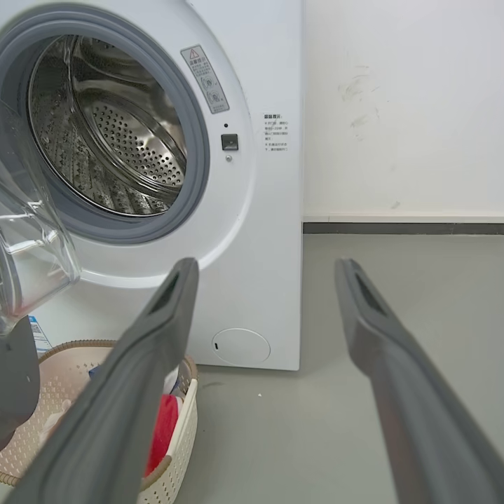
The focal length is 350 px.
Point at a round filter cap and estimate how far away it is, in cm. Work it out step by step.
Location: (241, 345)
Edges: (214, 347), (270, 347)
Size in pixels = 270 - 214 = 56 px
True size: about 11.0 cm
Distance = focal length * true size / size in pixels = 350 * 11.0 / 56 = 68.8 cm
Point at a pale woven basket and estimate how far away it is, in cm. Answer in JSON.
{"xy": [184, 423], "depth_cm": 47.8}
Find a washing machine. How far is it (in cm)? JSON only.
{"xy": [249, 246], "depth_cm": 53.7}
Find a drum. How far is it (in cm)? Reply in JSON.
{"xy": [109, 141], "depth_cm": 88.4}
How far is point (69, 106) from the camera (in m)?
0.824
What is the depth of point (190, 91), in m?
0.444
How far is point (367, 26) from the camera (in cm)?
86.4
